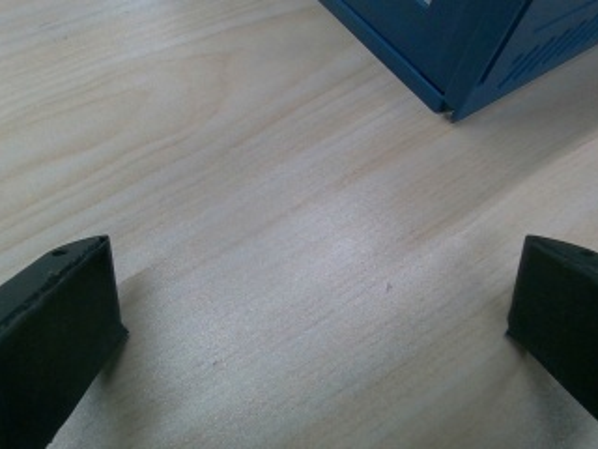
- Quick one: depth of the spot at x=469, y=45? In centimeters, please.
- approx. 11.3 centimeters
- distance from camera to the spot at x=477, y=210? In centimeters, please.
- approx. 12.1 centimeters
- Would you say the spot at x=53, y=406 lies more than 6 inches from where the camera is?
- no
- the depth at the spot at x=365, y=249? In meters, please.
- approx. 0.114 meters
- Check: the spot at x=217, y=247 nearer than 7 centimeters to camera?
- no
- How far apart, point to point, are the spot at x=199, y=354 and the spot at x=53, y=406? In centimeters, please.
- approx. 3.8 centimeters
